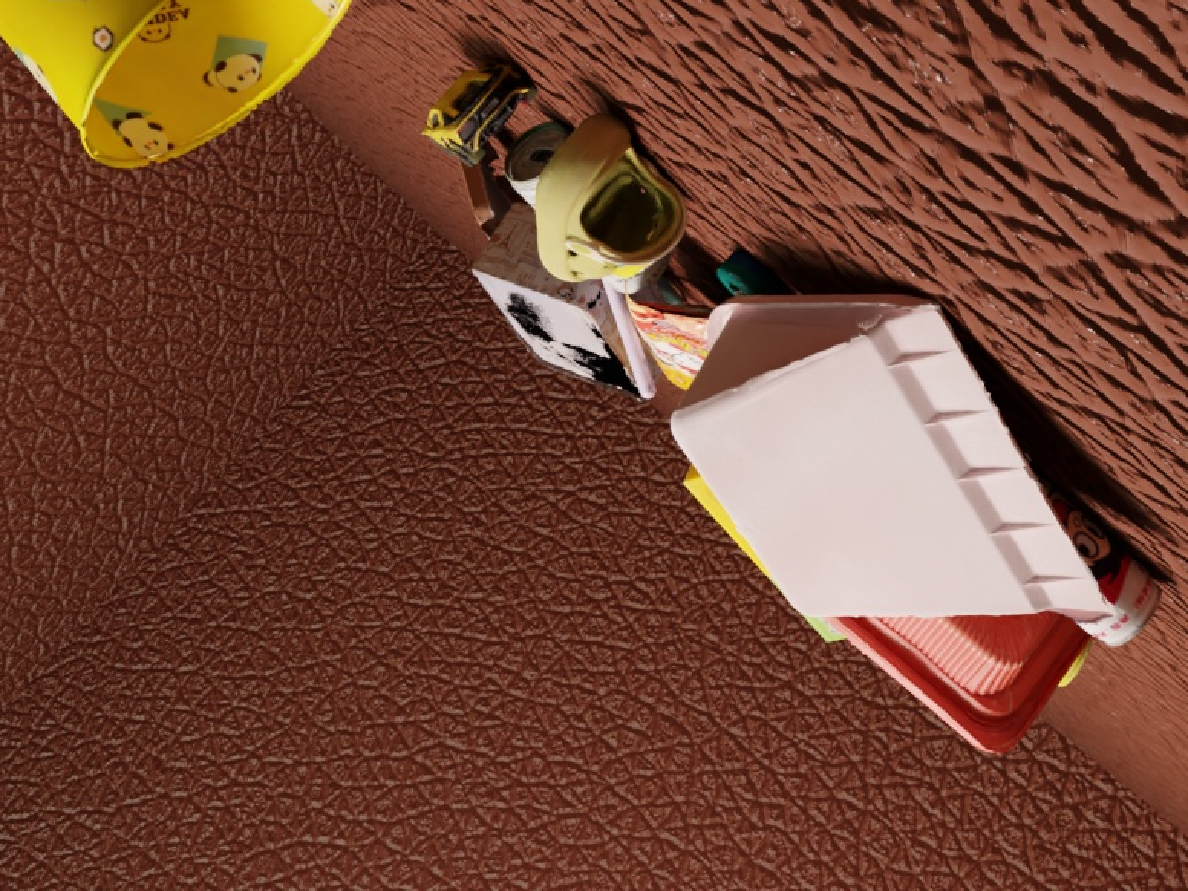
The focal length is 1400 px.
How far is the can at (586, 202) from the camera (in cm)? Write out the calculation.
Opposite edges: (599, 114), (599, 279)
Real size ≈ 12.3 cm
Size in the image = 279 - 114 = 165 px
Distance = focal length * real size / size in the image = 1400 * 12.3 / 165 = 104.4 cm
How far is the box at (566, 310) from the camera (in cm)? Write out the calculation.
Opposite edges: (538, 125), (646, 400)
Real size ≈ 26.6 cm
Size in the image = sqrt((646 - 538)^2 + (400 - 125)^2) = 295 px
Distance = focal length * real size / size in the image = 1400 * 26.6 / 295 = 126.2 cm
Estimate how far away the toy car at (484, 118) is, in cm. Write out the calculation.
Opposite edges: (513, 63), (449, 154)
Real size ≈ 7.9 cm
Size in the image = sqrt((513 - 449)^2 + (154 - 63)^2) = 111 px
Distance = focal length * real size / size in the image = 1400 * 7.9 / 111 = 99.6 cm
